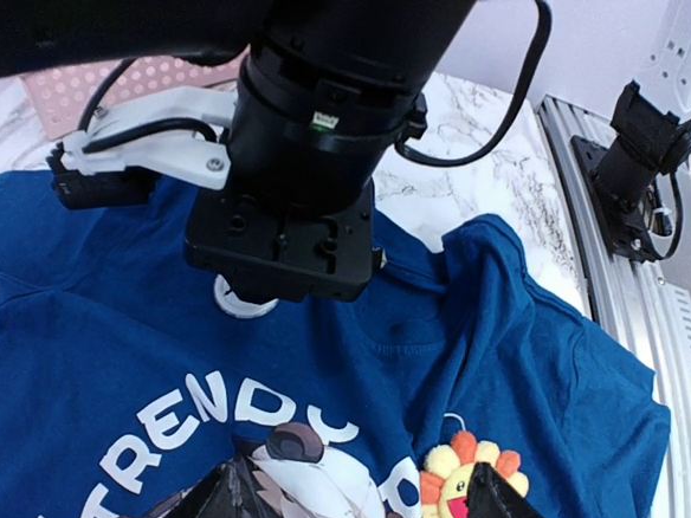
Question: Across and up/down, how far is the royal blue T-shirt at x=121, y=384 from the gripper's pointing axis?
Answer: Left by 12.9 cm and down by 5.0 cm

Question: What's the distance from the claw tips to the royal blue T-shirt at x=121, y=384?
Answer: Approximately 16.5 cm

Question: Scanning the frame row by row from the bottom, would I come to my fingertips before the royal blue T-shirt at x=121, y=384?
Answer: Yes

